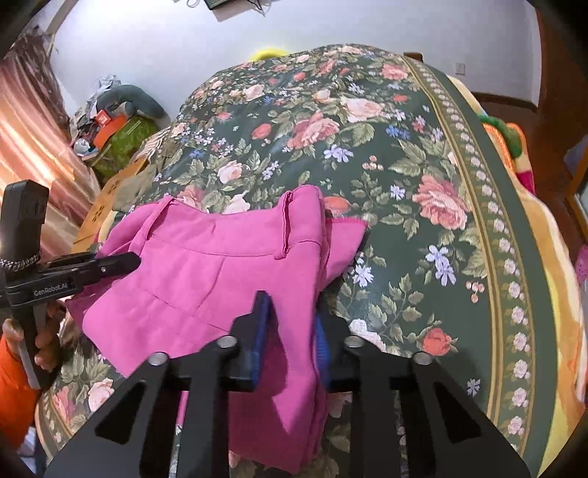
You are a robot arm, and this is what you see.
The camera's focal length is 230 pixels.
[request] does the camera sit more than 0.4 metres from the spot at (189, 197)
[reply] nope
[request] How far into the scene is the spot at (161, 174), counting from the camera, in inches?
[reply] 11.3
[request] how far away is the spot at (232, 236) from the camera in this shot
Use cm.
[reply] 16.7
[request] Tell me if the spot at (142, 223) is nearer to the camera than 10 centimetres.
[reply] nope
